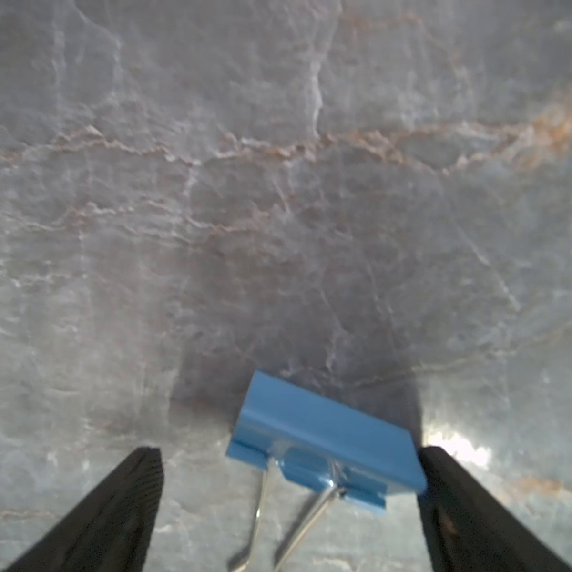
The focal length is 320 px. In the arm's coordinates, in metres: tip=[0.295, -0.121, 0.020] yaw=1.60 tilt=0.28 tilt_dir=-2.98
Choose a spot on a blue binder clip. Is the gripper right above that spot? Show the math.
Blue binder clip: at (333, 449)
Where the gripper would land: (281, 463)
Gap right in the image ~ 0.013 m
Gap up in the image ~ 0.011 m
Image right, in the arm's axes = (cos(yaw), sin(yaw)) = (cos(1.60), sin(1.60)) = (-0.029, 1.000)
Image up, in the arm's axes = (-sin(yaw), cos(yaw)) = (-1.000, -0.029)
Move = gap right * image right + gap up * image up = 0.013 * (-0.029, 1.000) + 0.011 * (-1.000, -0.029) = (-0.011, 0.013) m
New position = tip + move = (0.295, -0.121) + (-0.011, 0.013) = (0.284, -0.108) m
Distance to move = sqrt((-0.011)**2 + 0.013**2) = 0.017 m
Lined up (within 0.02 m)? 0.017 < 0.02, so yes
